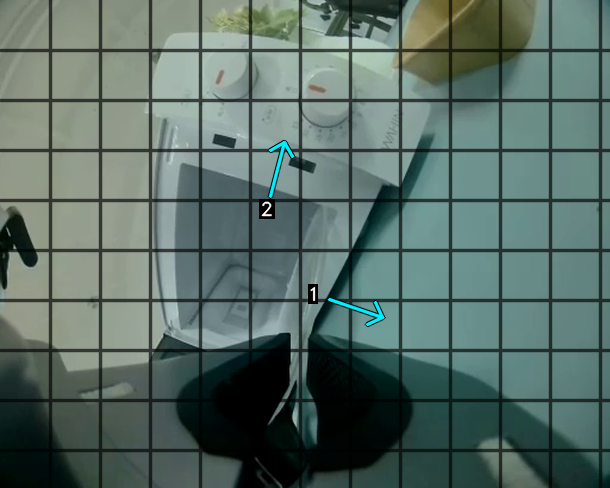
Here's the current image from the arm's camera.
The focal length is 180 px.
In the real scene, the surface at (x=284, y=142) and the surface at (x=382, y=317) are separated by 16.4 centimetres, point to point.
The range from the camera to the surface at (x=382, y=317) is 13.1 centimetres.
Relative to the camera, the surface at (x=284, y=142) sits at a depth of 14.1 centimetres.
